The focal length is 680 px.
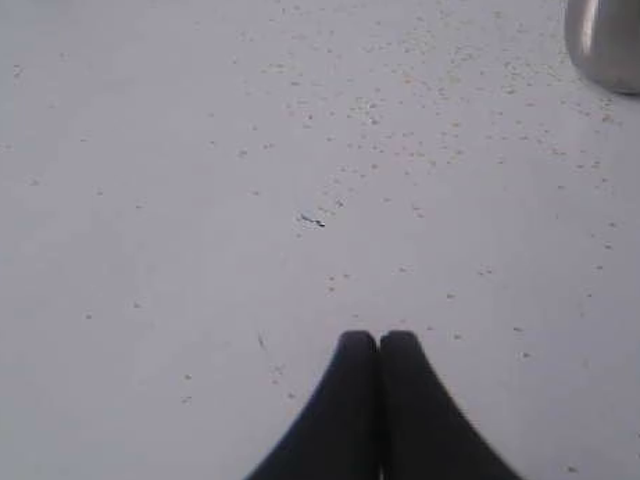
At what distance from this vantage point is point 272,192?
13.42 inches

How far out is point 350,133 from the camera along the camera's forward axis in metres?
0.366

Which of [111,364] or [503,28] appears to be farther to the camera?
[503,28]

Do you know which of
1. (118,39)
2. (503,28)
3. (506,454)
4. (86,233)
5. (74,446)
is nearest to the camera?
(506,454)

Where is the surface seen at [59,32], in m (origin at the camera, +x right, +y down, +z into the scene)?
(-0.180, -0.144, 0.484)

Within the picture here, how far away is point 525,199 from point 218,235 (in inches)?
5.71

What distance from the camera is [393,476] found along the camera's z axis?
0.272 feet

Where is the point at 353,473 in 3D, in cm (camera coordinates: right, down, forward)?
(0.4, 2.5, 7.7)

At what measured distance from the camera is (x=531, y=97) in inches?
14.43

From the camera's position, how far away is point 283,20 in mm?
458

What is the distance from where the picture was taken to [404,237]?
12.12 inches

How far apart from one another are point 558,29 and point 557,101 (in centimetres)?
7.5

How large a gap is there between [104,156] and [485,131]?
205 mm

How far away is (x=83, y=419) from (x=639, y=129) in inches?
11.28

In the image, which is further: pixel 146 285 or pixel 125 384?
pixel 146 285

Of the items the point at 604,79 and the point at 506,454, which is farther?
the point at 604,79

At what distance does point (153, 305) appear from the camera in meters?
0.301

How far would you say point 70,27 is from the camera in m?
0.487

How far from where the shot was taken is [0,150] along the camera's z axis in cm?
39.5

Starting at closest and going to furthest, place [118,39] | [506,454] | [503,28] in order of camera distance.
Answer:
[506,454], [503,28], [118,39]

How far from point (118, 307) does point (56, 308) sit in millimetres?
28

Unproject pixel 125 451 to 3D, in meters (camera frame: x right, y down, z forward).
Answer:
(-0.069, 0.075, 0.257)

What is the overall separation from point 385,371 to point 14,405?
0.221 metres
